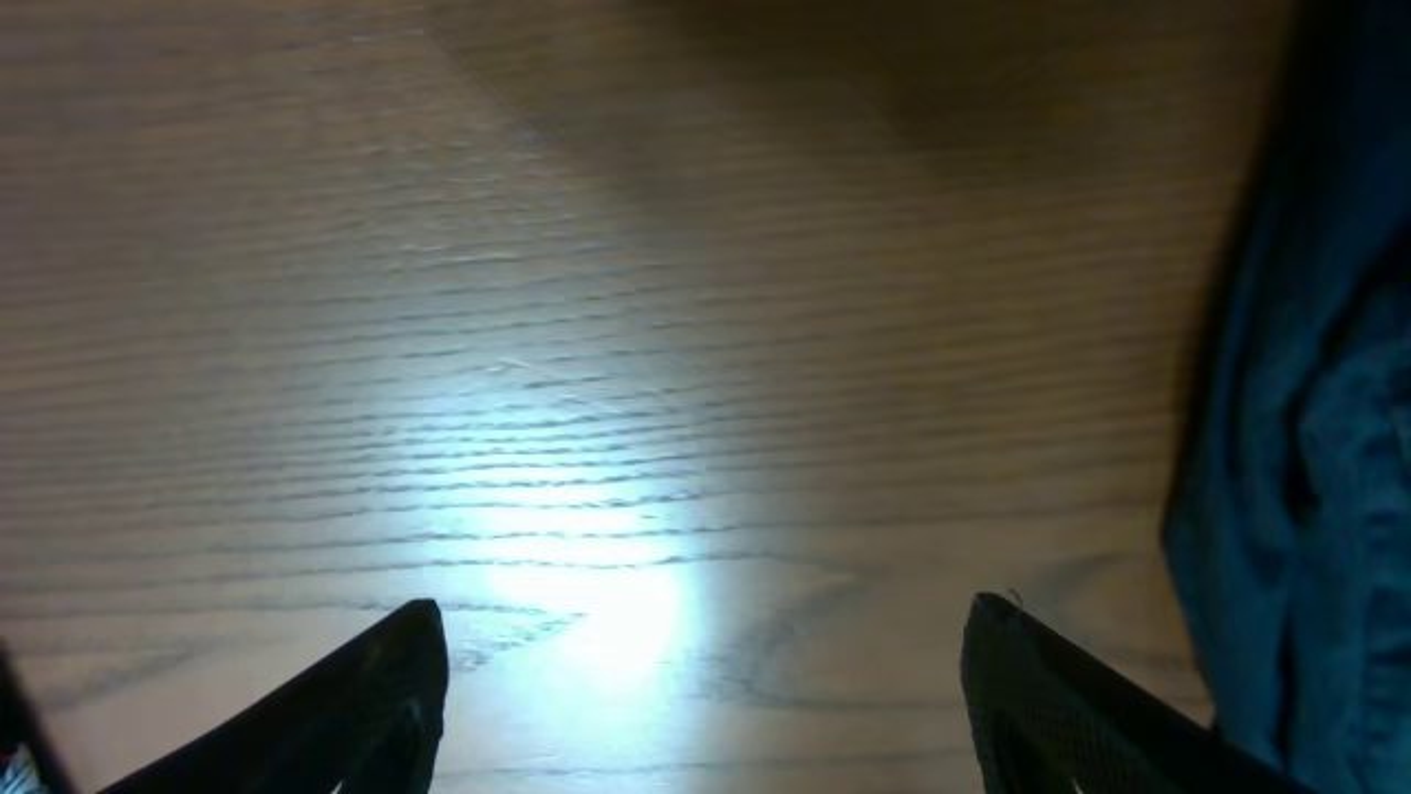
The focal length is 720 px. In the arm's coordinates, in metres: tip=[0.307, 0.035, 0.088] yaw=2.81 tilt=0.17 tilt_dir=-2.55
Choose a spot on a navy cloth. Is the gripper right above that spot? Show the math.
Navy cloth: pixel (1290, 497)
Spot straight below the gripper: (662, 412)
Error right in the picture ≈ 0.165 m
Error up in the picture ≈ -0.019 m
Picture right, in the arm's axes = (cos(yaw), sin(yaw)) = (cos(2.81), sin(2.81)) = (-0.946, 0.326)
Picture up, in the arm's axes = (-sin(yaw), cos(yaw)) = (-0.326, -0.946)
Move = error right × picture right + error up × picture up = 0.165 × (-0.946, 0.326) + (-0.019) × (-0.326, -0.946) = (-0.150, 0.072) m
New position = tip + move = (0.307, 0.035) + (-0.150, 0.072) = (0.157, 0.107) m
Distance to move = √((-0.150)² + 0.072²) = 0.166 m
Lined up (within 0.02 m)? 0.166 ≥ 0.02, so no
